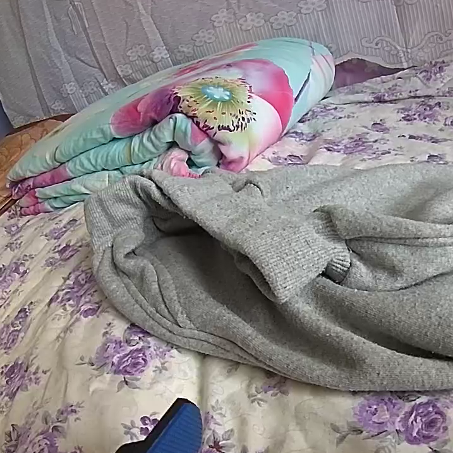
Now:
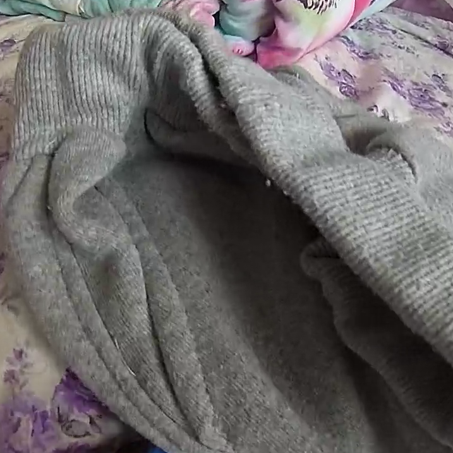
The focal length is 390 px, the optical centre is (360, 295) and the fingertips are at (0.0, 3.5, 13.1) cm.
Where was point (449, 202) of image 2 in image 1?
[312, 192]
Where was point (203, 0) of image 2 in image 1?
[176, 154]
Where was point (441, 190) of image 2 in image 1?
[310, 189]
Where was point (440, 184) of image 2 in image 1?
[312, 186]
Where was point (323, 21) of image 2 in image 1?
[249, 134]
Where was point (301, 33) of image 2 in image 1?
[237, 148]
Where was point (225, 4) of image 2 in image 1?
[190, 151]
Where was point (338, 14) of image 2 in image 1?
[262, 123]
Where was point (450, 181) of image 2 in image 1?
[321, 182]
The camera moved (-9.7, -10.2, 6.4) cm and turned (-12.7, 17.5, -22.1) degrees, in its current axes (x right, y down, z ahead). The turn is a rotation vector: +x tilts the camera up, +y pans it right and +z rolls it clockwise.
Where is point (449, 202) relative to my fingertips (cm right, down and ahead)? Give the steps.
In image 1: (312, 192)
Lens distortion: small
Without the rotation = (312, 192) rotated by (12.7, -17.5, 22.1) degrees = (244, 43)
Parallax in x = 244 - 449 = -205 px
Pixels from centre = 244 - 360 = -116 px
Depth = (focal length × move right - pixels from centre × move ahead) / parallax = (390 × (-9.7) - (-116) × 6.4) / (-205) = (-3783 - (-742.4)) / (-205) = -3040.6 / (-205) = 14.8 cm
Right of the camera ≈ 3.5 cm
Down from the camera ≈ -3.7 cm
Offset = (right, down, depth) - fingertips = (3.5, -3.7, 14.8) - (0.0, 3.5, 13.1) = (3.5, -7.2, 1.7) cm
Would closing now pinch that exact spot? no
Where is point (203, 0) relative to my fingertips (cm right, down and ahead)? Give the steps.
In image 1: (176, 154)
Lens distortion: too large to triangulate
Estimated depth ≈ 17.0 cm
Right of the camera ≈ -9.4 cm
Down from the camera ≈ -17.8 cm
Offset = (right, down, depth) - fingertips = (-9.4, -17.8, 17.0) - (0.0, 3.5, 13.1) = (-9.4, -21.3, 3.9) cm
Would closing now pinch that exact spot? no
